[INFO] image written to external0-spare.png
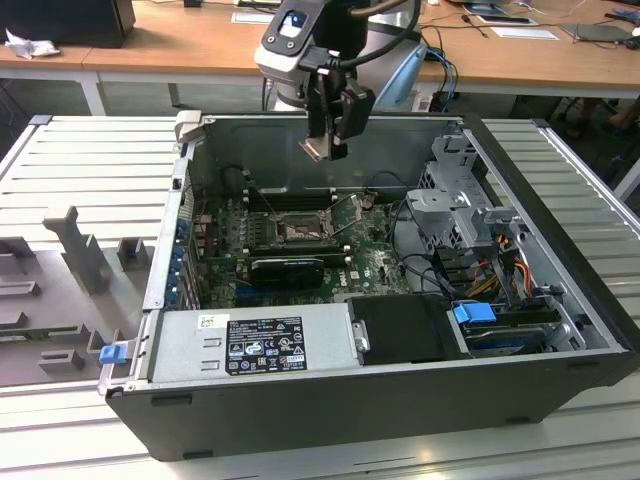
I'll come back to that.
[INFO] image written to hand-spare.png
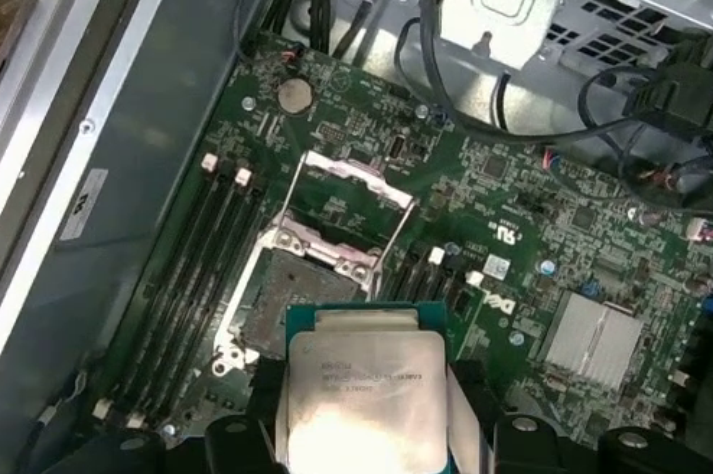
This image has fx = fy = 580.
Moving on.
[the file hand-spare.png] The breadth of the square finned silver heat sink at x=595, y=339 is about 46 millimeters.
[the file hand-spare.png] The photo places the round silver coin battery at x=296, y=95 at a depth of 328 millimeters.
